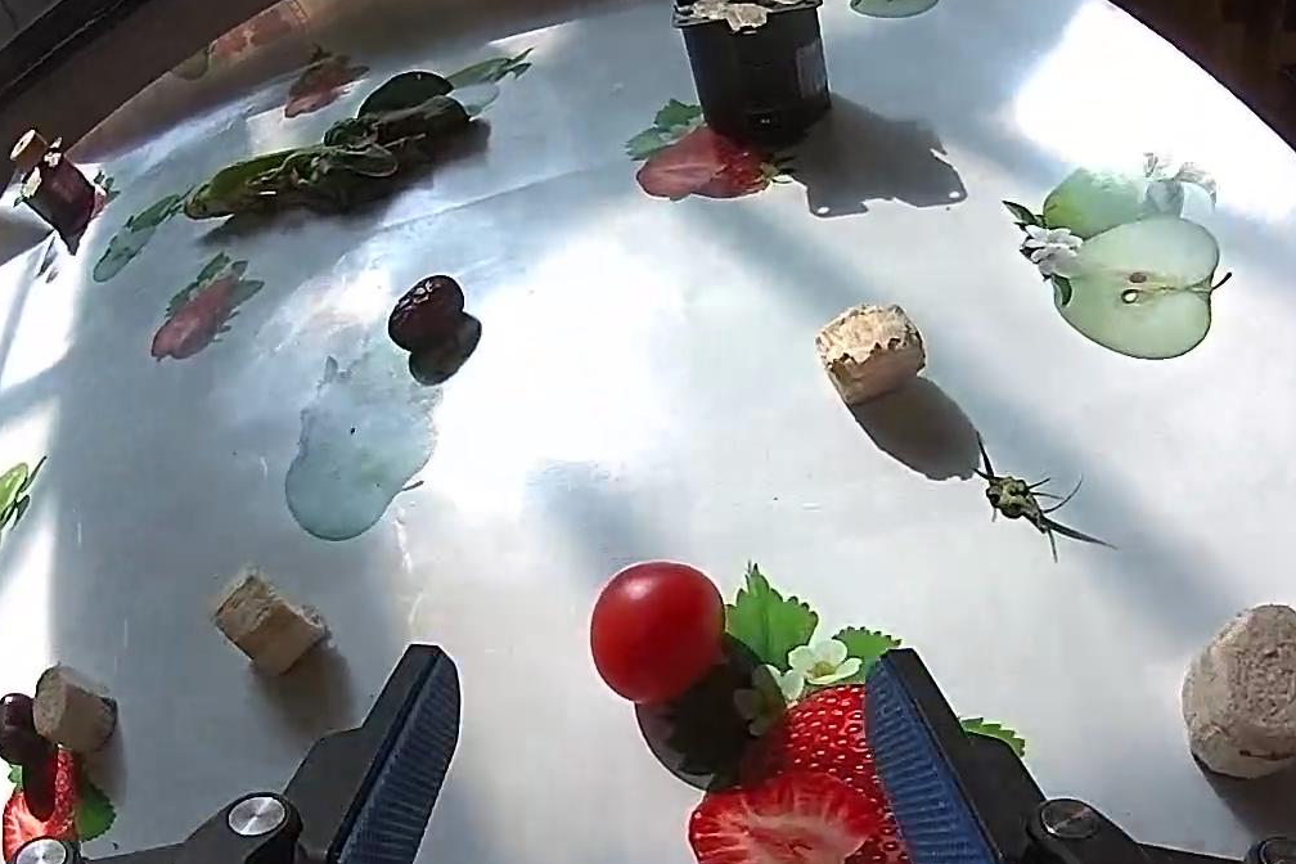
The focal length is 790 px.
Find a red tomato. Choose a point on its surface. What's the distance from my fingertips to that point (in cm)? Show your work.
Where the fingertips would meet: at (664, 670), depth: about 12.9 cm
Red tomato: at (658, 619), depth: about 16.4 cm
Forward = object depth - fingertip depth = 16.4 - 12.9 = 3.5 cm
Right of the fingertips: about -0.1 cm
Down from the fingertips: about -0.1 cm
Distance = sqrt(forward^2 + right^2 + down^2) = sqrt(3.5^2 + (-0.1)^2 + (-0.1)^2) = 3.5 cm
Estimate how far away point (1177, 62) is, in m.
0.221
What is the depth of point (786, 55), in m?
0.284
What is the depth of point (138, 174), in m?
0.552
